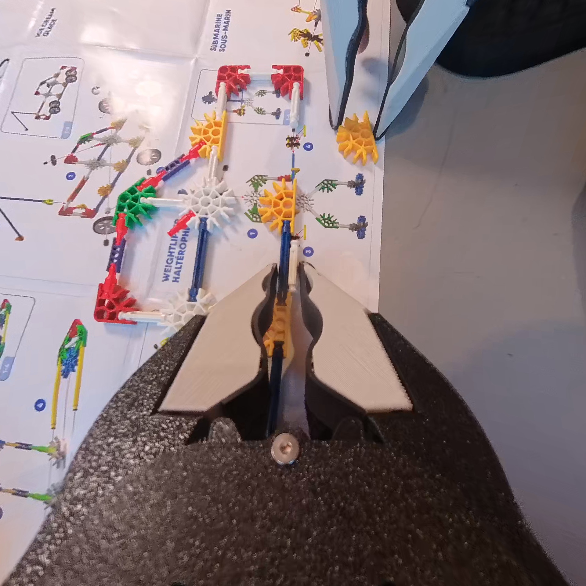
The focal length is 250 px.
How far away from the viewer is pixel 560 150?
0.162 m

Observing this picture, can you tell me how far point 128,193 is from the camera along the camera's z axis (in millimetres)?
161

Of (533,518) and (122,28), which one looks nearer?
(533,518)

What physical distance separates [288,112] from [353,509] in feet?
0.708

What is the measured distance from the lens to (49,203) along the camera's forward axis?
0.170 meters

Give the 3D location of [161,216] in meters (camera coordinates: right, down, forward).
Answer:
(-0.088, -0.052, 0.166)

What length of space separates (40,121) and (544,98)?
363mm

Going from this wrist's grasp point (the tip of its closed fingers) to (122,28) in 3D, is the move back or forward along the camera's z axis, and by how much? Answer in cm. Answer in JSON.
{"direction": "forward", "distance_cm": 4.4}

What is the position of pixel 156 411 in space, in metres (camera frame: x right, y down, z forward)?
(-0.035, 0.030, 0.063)

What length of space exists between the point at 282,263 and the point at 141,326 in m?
0.095

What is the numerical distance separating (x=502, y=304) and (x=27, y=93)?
0.367 meters

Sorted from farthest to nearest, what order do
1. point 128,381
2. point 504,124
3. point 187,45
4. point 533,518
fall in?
point 187,45 → point 504,124 → point 533,518 → point 128,381

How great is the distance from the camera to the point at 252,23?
0.636 feet

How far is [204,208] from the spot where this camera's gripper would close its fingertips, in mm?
69

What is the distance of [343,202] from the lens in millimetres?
162

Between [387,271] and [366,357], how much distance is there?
8.8cm

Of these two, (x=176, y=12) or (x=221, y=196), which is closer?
(x=221, y=196)

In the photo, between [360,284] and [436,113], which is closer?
[360,284]

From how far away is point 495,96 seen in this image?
0.172 m

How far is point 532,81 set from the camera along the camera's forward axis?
0.173 meters

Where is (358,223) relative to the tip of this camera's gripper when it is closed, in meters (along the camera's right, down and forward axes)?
(0.042, -0.031, 0.006)

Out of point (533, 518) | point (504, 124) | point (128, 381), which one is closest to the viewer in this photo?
point (128, 381)

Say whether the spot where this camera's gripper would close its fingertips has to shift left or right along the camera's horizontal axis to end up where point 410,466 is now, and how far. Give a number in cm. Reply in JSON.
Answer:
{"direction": "right", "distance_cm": 2.3}

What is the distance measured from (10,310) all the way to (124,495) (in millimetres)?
186

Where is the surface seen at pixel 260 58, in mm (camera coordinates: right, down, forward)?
(-25, -179, 188)

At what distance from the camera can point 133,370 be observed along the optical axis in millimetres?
146

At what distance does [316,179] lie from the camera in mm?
166
